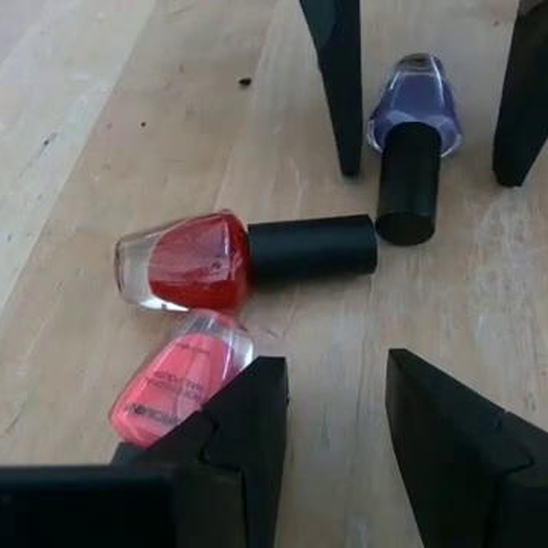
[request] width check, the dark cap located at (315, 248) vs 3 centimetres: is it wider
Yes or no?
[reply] No
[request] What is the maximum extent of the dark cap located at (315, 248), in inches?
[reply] Approx. 1.2 inches
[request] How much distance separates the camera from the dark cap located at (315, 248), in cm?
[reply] Approx. 12.1 centimetres
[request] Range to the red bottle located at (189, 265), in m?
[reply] Approx. 0.117 metres
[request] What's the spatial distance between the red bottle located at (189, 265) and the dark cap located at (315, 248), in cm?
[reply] Approx. 3.1 centimetres
